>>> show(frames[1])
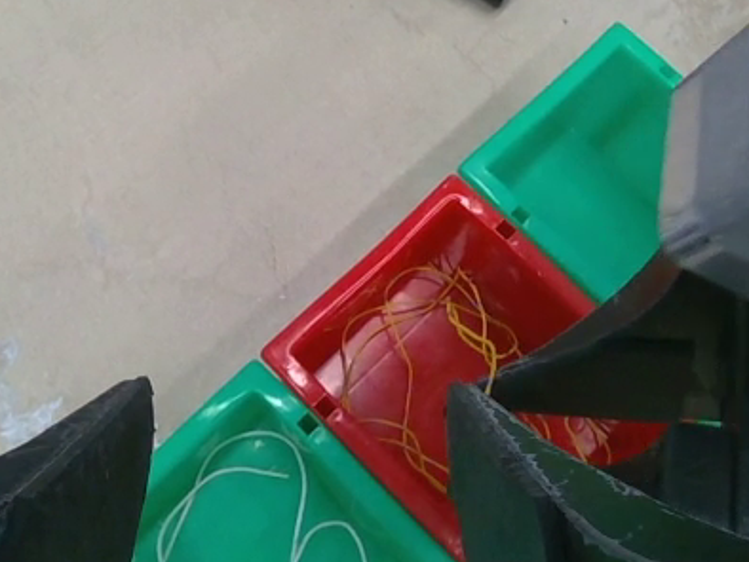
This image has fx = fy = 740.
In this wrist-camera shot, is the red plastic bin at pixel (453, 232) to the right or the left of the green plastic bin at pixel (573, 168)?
left
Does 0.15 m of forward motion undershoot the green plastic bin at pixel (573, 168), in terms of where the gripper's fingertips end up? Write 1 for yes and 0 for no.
1
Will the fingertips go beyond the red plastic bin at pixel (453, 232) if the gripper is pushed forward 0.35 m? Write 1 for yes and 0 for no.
1
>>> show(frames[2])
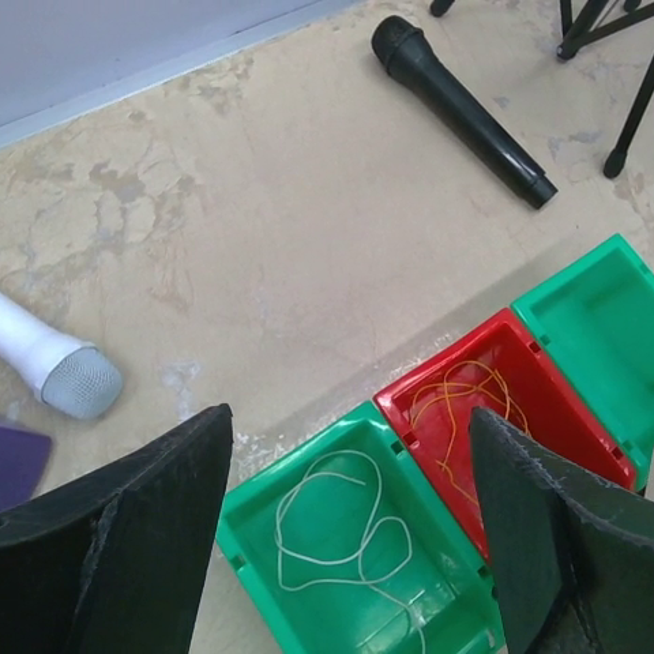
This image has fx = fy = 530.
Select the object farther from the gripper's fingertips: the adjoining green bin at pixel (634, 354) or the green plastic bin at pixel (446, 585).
the adjoining green bin
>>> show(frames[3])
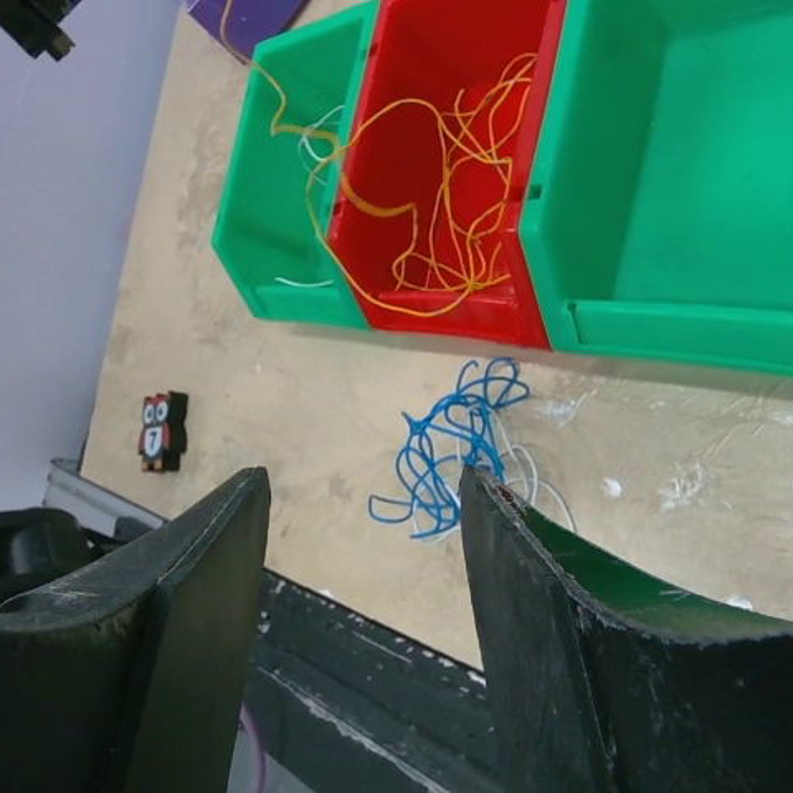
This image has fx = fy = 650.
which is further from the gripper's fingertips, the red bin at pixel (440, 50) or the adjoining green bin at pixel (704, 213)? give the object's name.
the red bin
